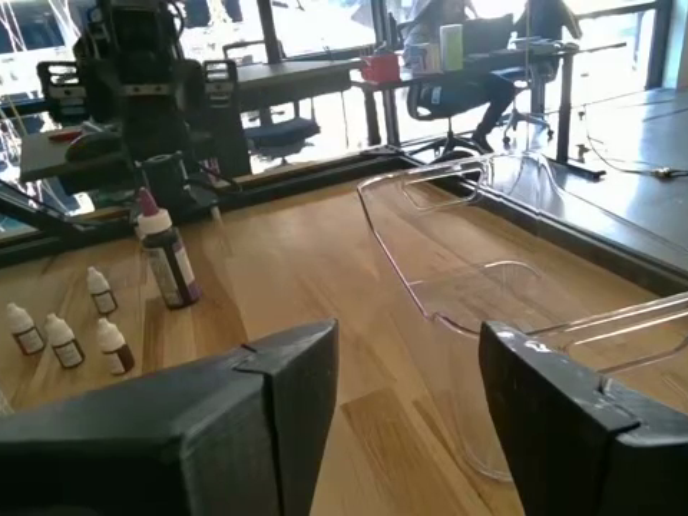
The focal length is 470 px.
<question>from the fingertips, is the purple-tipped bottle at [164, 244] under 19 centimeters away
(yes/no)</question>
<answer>no</answer>
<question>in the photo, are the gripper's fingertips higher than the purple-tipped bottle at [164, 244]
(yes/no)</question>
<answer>no</answer>
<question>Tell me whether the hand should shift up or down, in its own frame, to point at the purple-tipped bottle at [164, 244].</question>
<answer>down</answer>
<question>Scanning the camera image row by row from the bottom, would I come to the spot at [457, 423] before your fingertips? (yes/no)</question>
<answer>yes</answer>
